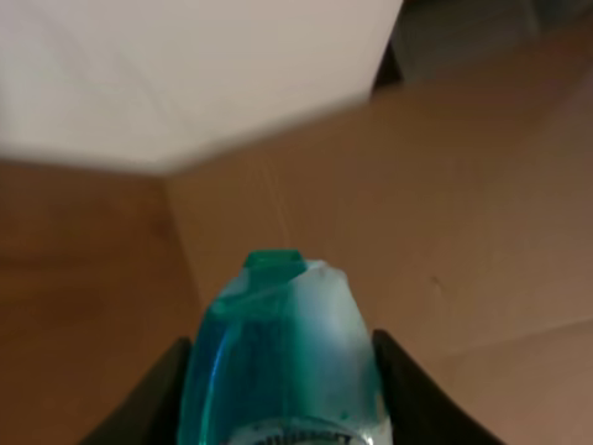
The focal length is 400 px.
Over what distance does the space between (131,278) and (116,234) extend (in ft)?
0.188

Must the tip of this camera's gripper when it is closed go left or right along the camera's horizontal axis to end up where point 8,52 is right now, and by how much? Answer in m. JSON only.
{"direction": "left", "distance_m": 0.172}

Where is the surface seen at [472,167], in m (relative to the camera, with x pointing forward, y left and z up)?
(0.604, -0.259, 0.081)

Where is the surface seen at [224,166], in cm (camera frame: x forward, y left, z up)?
(62.9, 11.5, 8.9)

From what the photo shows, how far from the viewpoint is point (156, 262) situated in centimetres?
55.2

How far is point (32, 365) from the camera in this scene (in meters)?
0.303

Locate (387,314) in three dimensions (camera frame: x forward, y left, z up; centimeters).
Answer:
(61.5, -13.6, -13.9)

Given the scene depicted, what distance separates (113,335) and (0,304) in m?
0.139

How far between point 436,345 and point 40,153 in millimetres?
575

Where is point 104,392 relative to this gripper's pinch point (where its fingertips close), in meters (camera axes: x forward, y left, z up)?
(0.277, 0.178, -0.128)

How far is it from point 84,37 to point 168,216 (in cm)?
40.7

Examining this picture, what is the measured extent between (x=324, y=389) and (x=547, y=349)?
66.0cm

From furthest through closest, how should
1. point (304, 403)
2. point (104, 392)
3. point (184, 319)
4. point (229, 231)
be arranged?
point (229, 231)
point (184, 319)
point (104, 392)
point (304, 403)

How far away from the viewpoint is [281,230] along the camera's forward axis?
62.5 centimetres

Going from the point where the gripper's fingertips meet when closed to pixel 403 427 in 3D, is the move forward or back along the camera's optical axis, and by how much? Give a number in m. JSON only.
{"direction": "back", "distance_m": 0.035}

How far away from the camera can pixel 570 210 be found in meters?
0.596

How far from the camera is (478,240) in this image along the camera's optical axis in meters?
0.605

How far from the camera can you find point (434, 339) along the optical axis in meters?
0.611

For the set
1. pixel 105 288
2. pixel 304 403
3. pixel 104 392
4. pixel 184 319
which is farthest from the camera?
pixel 184 319

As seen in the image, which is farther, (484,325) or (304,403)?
(484,325)

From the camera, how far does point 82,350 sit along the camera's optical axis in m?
0.361

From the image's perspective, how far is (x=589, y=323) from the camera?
0.597 m

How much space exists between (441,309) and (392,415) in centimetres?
58.9

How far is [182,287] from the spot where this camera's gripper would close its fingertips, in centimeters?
54.3

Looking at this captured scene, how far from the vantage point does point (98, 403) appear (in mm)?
360

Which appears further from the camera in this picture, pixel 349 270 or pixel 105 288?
pixel 349 270

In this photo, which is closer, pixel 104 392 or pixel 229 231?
pixel 104 392
